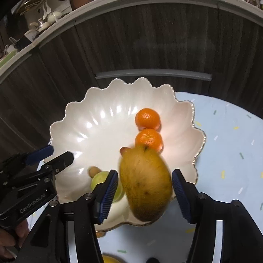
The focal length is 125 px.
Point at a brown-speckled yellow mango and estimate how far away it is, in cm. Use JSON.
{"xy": [146, 182], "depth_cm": 9.1}
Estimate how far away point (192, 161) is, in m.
0.149
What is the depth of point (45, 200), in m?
0.078
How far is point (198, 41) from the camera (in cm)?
32.2
